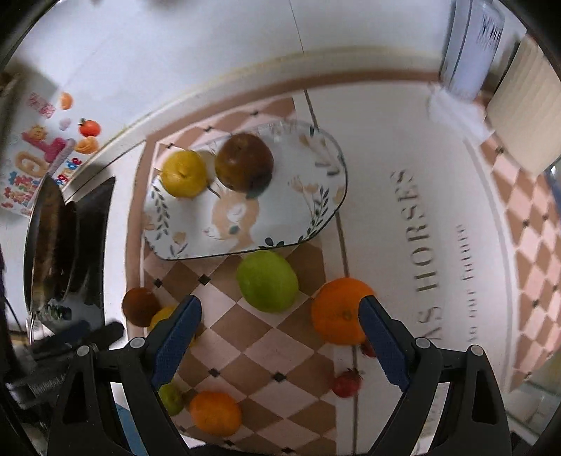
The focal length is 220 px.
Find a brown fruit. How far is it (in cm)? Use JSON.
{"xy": [244, 161], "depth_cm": 21.0}
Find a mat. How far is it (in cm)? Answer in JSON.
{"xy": [267, 346], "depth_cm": 21.9}
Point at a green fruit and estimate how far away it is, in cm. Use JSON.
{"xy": [267, 281], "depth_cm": 18.6}
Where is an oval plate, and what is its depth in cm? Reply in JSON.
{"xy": [309, 210], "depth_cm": 23.2}
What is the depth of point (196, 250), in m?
0.24
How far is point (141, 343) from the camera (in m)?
0.07
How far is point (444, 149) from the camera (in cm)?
21.3
